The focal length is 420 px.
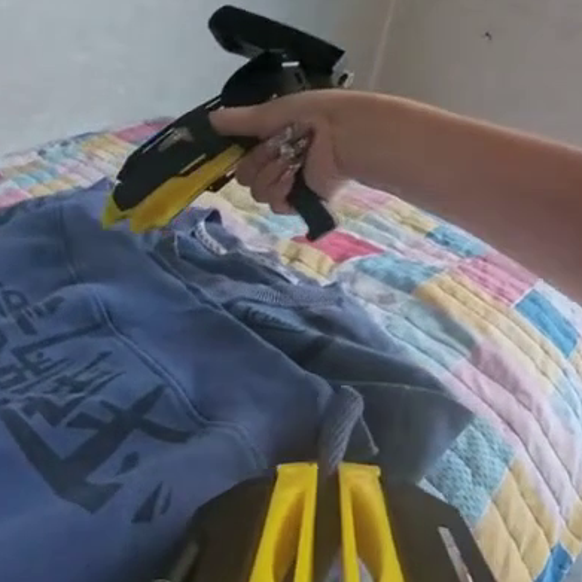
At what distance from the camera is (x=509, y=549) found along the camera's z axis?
19.6 centimetres

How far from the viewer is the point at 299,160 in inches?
11.04

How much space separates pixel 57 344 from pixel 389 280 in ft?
0.916

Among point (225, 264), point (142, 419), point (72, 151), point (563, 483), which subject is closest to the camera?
point (142, 419)

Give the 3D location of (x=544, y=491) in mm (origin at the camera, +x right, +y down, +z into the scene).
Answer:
(180, 128, 232)

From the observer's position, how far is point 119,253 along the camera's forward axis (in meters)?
0.360

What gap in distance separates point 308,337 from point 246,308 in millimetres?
55

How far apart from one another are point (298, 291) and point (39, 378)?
200mm

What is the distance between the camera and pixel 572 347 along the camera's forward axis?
36.3 cm

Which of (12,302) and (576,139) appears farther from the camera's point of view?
(576,139)

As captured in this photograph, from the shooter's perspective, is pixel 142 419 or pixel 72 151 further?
pixel 72 151

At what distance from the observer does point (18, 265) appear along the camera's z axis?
1.154 ft

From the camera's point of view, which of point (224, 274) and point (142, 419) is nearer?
point (142, 419)

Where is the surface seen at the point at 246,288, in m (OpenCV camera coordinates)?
(-0.035, -0.003, 0.340)

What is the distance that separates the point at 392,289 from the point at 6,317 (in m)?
0.318

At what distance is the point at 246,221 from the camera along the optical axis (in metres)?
0.499

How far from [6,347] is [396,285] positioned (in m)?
0.317

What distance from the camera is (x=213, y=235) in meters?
0.443

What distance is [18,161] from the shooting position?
0.711 m

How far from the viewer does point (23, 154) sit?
74.3cm

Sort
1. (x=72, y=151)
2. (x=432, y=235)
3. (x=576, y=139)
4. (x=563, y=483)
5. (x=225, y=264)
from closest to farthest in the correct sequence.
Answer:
1. (x=563, y=483)
2. (x=225, y=264)
3. (x=432, y=235)
4. (x=72, y=151)
5. (x=576, y=139)

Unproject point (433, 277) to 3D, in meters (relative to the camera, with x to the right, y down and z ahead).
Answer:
(0.134, -0.018, 0.393)

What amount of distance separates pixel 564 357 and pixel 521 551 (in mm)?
212
